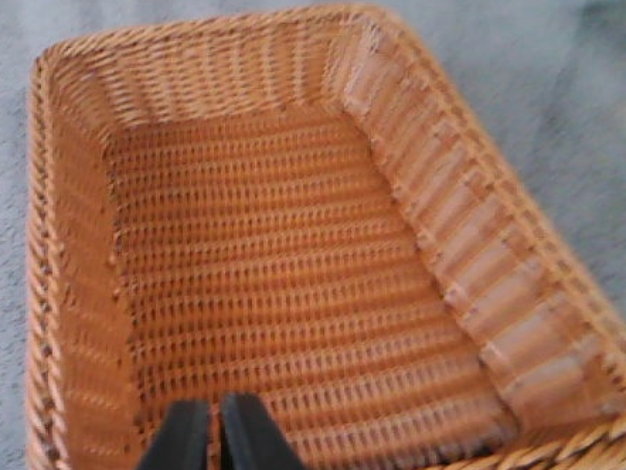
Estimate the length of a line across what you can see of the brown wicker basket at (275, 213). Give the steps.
Physical span ~ 24.2 cm
Opposite edges: (30, 293), (564, 245)
Span in the image = sqrt((564 - 30)**2 + (293 - 245)**2) = 536 px
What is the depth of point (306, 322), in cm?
36.0
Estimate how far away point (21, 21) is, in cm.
59.0
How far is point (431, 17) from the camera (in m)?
0.580
